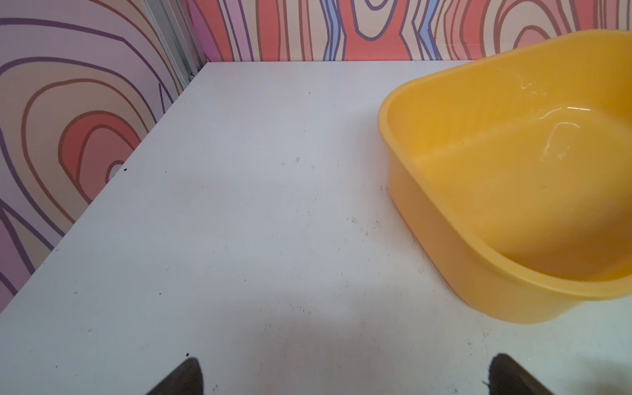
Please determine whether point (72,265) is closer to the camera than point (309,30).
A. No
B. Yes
B. Yes
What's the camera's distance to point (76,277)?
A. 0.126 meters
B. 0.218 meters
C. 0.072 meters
B. 0.218 meters
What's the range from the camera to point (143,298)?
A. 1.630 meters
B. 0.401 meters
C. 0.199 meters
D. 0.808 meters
C. 0.199 meters
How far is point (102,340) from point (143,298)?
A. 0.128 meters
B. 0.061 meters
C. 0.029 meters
C. 0.029 meters
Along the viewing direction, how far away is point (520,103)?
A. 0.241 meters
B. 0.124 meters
A. 0.241 meters
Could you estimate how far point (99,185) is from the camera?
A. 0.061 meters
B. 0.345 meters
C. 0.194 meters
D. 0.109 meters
B. 0.345 meters
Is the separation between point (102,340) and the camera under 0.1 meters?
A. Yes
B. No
B. No
